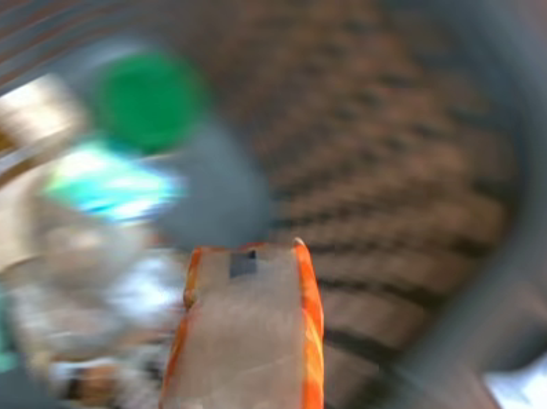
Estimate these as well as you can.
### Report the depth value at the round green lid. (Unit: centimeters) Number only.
31

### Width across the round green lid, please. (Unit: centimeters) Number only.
7

